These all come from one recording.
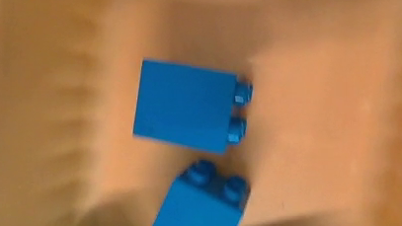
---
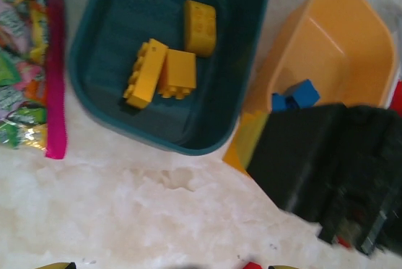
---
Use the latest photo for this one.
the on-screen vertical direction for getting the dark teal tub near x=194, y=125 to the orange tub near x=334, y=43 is up
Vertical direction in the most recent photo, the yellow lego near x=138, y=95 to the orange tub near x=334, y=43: up.
